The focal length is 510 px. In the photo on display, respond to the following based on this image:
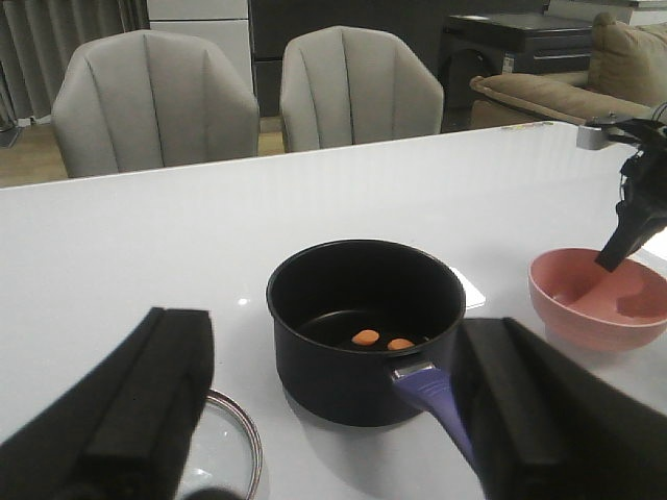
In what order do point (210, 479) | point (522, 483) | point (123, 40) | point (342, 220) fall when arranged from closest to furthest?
point (522, 483), point (210, 479), point (342, 220), point (123, 40)

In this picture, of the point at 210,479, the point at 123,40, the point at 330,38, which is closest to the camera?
the point at 210,479

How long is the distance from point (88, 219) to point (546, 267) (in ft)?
2.017

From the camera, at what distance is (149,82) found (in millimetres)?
1320

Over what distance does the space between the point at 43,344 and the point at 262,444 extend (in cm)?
25.6

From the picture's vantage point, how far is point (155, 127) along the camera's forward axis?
1.346m

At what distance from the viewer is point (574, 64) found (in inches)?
82.44

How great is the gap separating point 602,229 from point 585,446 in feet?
2.392

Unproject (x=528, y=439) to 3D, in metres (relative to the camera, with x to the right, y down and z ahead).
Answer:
(0.030, 0.033, 0.081)

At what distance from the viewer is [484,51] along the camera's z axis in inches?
86.28

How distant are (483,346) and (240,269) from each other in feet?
1.791

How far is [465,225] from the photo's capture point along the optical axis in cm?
73.3

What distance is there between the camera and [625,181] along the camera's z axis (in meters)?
0.499

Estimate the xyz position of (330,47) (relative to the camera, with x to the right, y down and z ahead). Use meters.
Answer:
(-0.010, -0.501, 1.431)

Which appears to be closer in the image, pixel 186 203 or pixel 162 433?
pixel 162 433

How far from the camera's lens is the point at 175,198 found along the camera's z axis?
0.806 meters

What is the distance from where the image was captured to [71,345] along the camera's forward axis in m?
0.505

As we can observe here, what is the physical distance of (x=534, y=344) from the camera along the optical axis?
95 mm

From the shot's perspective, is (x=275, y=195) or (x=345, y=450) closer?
(x=345, y=450)

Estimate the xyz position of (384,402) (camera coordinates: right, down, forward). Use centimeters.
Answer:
(3.8, 13.6, 39.6)

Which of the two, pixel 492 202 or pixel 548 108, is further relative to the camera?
pixel 548 108

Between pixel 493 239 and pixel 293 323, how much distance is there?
0.330 m

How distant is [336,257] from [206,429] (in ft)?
0.634
